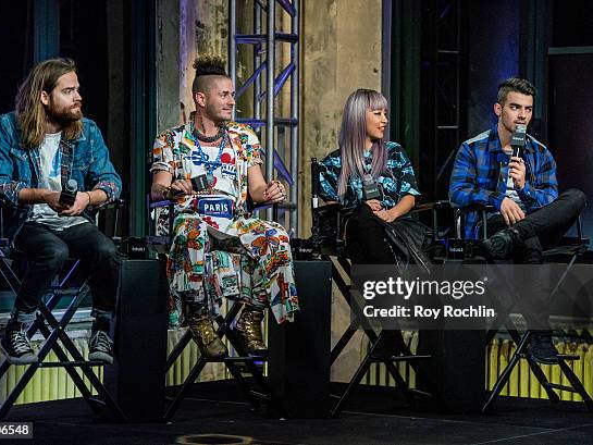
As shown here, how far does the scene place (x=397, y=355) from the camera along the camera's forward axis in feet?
28.4

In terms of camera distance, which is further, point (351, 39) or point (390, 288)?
point (351, 39)

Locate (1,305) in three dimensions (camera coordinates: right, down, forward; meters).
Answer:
(-1.42, 0.40, 9.06)

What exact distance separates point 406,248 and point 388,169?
2.01 ft

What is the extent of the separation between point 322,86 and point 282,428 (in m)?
3.29

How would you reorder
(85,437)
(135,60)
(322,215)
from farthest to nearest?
(135,60) → (322,215) → (85,437)

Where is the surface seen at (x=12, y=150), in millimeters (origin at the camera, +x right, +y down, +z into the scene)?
(-1162, -294, 7718)

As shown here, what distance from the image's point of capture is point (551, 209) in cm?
851

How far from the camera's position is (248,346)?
7.83 m

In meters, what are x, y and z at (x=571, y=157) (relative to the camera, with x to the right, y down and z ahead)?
(1.50, -0.36, 10.32)

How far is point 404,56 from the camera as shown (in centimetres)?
1058

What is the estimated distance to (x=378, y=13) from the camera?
1052cm

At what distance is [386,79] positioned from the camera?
35.0ft

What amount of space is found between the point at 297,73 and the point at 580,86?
1.55 metres

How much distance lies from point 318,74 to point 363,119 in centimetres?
182

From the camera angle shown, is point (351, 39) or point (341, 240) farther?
point (351, 39)

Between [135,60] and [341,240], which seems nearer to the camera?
[341,240]

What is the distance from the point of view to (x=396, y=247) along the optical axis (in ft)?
27.5

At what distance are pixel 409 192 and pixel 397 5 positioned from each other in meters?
2.00

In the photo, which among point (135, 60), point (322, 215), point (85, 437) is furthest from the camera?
point (135, 60)

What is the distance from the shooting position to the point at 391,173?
8.87m

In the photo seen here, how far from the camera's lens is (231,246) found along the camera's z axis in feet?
25.8

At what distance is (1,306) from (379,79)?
105 inches
